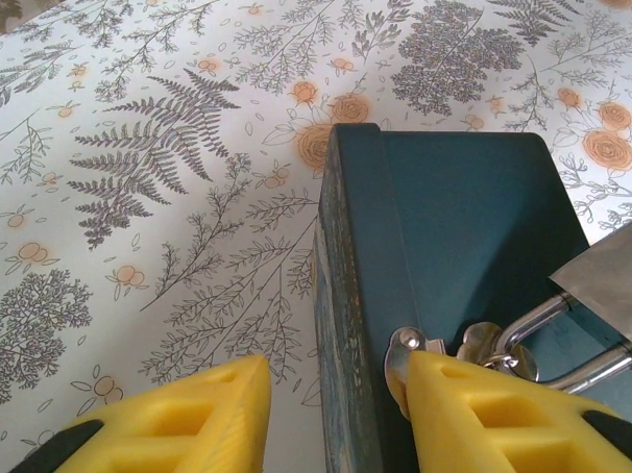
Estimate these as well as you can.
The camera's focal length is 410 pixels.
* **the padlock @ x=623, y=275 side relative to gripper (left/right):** right
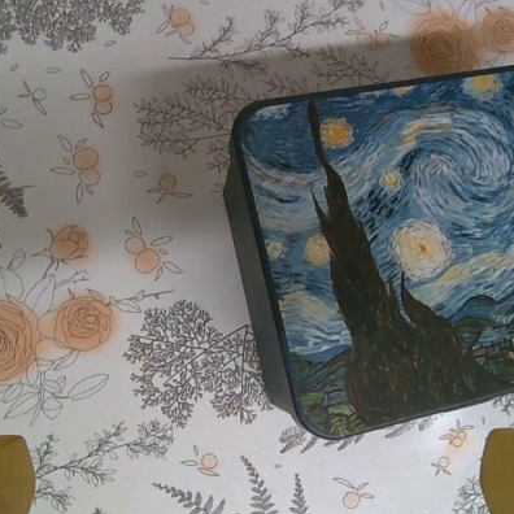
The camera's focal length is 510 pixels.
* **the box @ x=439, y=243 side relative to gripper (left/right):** right
